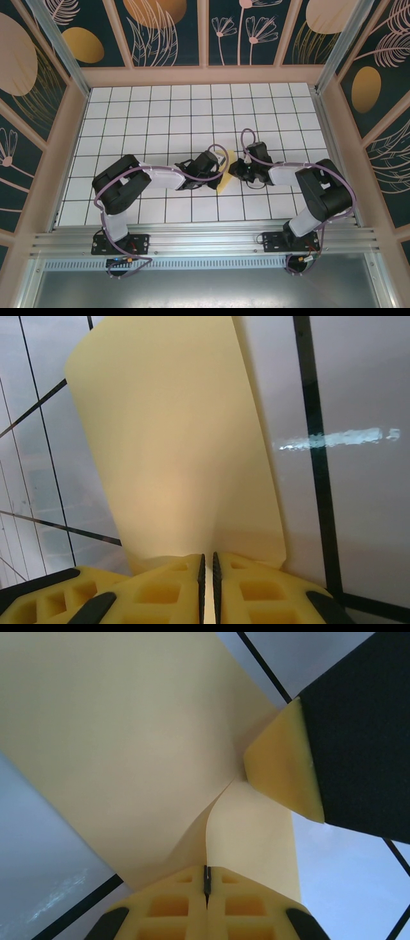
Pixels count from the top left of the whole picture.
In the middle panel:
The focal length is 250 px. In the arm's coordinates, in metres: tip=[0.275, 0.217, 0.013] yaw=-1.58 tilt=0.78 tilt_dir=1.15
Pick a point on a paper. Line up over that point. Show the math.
Paper: at (173, 444)
Where the gripper would land: (215, 563)
Error right in the image ≈ -0.020 m
Error up in the image ≈ 0.044 m
Image right, in the arm's axes = (cos(yaw), sin(yaw)) = (cos(-1.58), sin(-1.58)) = (-0.009, -1.000)
Image up, in the arm's axes = (-sin(yaw), cos(yaw)) = (1.000, -0.009)
Move = error right * image right + error up * image up = -0.020 * (-0.009, -1.000) + 0.044 * (1.000, -0.009) = (0.044, 0.020) m
Goal = tip + move = (0.275, 0.217) + (0.044, 0.020) = (0.319, 0.237) m
Length of the move = sqrt(0.044^2 + 0.020^2) = 0.048 m
Lined up to begin with (within 0.02 m)? 0.048 >= 0.02, so no
